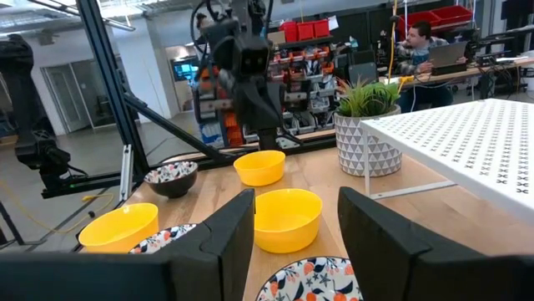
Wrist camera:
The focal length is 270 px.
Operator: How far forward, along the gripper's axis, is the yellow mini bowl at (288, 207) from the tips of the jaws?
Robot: 290 mm from the fingertips.
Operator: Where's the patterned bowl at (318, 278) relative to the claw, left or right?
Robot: Right, as far as I can tell.
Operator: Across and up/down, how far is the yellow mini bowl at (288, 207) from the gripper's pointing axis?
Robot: Move 20 mm to the right and 185 mm down.
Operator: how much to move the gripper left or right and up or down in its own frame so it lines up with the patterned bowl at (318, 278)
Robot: To line the gripper up with the patterned bowl at (318, 278) in its own frame, it should move 38 mm to the right and 155 mm down.
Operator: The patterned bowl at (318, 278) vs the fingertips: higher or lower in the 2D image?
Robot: The patterned bowl at (318, 278) is lower in the 2D image.
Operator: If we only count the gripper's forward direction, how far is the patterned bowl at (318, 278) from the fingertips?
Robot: 110 mm or so.
